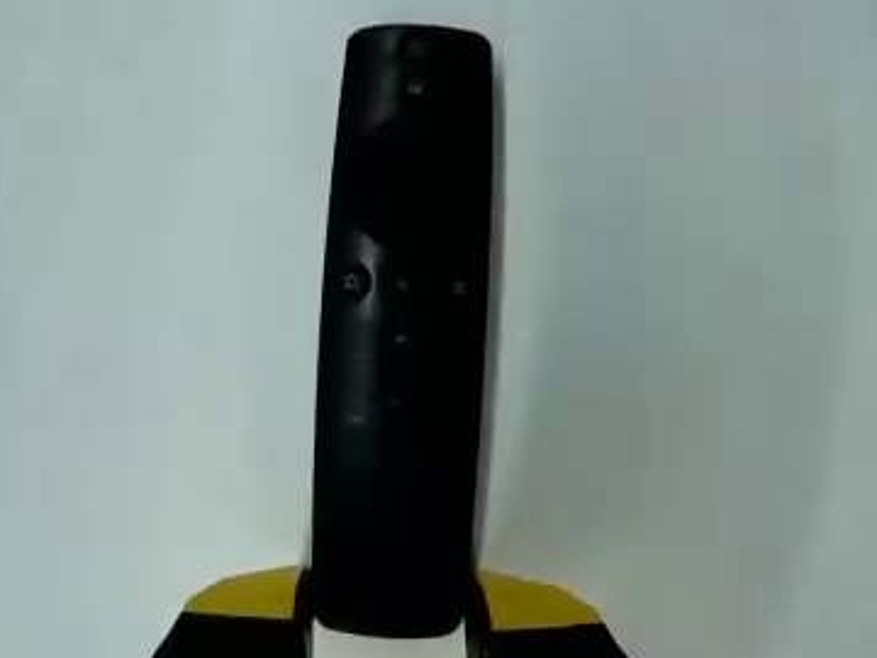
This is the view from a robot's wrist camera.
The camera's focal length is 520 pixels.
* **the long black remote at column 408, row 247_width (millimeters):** 36
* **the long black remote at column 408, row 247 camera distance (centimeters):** 11
